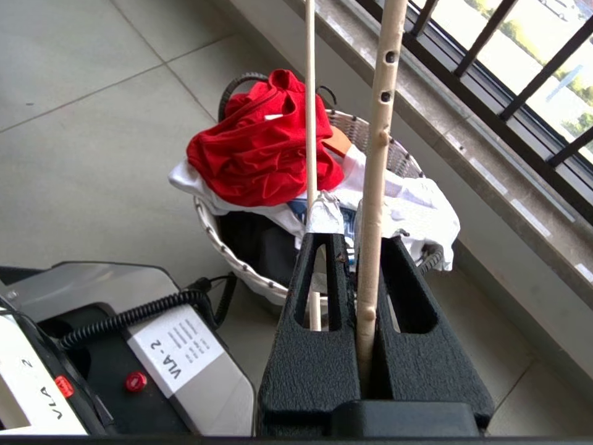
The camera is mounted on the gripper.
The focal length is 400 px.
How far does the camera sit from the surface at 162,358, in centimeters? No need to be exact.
58 cm.
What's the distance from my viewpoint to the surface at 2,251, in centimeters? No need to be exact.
86 cm.
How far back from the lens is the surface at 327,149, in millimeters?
672 mm.
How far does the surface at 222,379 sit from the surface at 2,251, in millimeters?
605 mm.
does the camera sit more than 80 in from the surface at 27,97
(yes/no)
No.
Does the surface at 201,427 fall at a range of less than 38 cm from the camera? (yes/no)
No.
